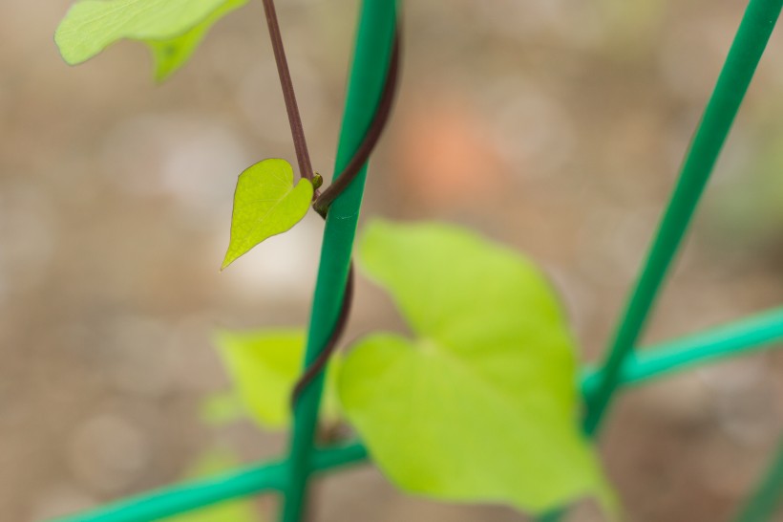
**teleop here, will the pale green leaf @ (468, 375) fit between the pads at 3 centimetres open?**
No

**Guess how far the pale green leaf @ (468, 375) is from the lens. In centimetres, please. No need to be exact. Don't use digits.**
Twenty-six centimetres

